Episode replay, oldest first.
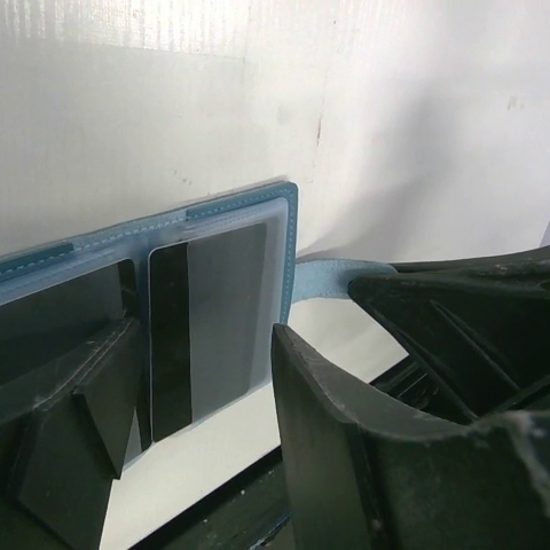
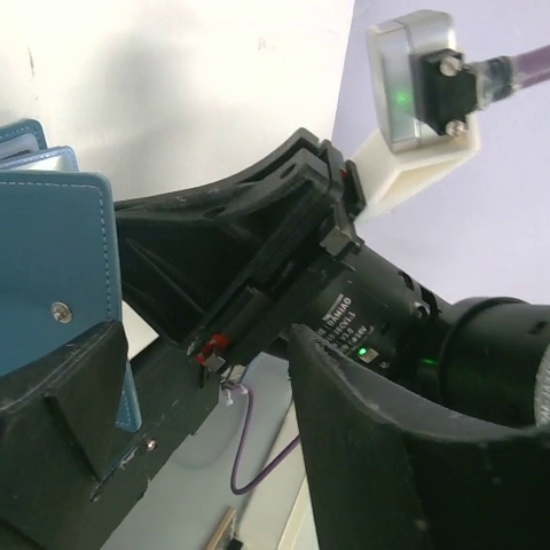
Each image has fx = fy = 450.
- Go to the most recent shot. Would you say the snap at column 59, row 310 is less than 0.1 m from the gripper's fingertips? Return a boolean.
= true
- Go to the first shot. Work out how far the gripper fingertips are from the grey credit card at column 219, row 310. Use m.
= 0.032
